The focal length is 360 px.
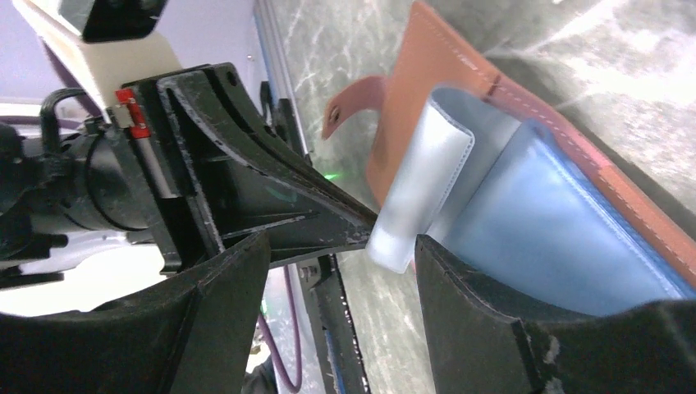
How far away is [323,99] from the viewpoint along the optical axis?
0.291m

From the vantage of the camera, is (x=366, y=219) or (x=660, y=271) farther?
(x=366, y=219)

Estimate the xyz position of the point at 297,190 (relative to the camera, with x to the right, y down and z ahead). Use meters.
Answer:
(-0.028, -0.002, 0.172)

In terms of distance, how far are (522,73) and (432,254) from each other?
0.066 m

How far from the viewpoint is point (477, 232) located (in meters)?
0.123

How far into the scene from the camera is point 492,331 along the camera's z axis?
6.5 centimetres

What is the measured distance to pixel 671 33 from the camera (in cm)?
7.9

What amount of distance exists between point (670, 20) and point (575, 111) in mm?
28

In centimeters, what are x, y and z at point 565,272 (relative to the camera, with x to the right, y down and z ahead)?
(5.8, 2.1, 9.7)

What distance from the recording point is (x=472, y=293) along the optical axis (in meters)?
0.083

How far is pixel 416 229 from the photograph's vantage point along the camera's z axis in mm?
141

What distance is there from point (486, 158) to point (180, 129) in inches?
4.93

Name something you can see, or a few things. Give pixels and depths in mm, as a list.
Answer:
- light blue credit card (542, 222): 101 mm

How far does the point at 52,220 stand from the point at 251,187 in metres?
0.110

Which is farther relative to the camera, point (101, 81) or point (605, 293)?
point (101, 81)

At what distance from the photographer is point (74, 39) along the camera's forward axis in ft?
0.452

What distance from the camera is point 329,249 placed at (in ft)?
0.616

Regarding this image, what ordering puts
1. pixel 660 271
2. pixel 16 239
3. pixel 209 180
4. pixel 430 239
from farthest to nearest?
1. pixel 16 239
2. pixel 209 180
3. pixel 430 239
4. pixel 660 271
